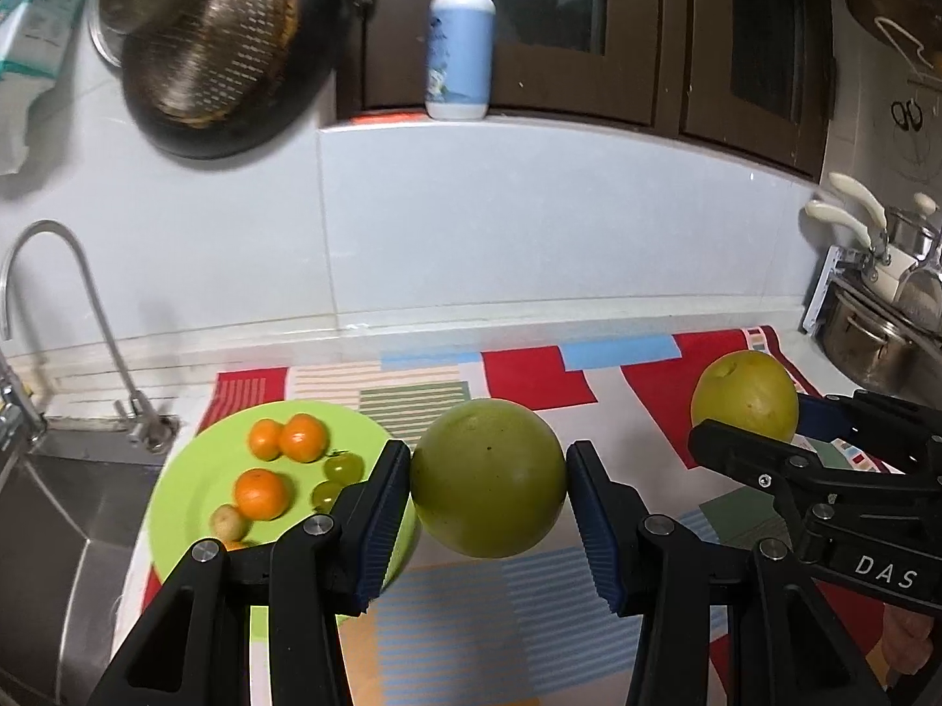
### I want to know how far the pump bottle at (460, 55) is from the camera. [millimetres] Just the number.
282

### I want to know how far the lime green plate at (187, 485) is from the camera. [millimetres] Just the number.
244

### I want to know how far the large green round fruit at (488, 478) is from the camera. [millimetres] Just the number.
99

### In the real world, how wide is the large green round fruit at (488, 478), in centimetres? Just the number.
4.5

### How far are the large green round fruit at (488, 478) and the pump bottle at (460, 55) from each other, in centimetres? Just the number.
34.4

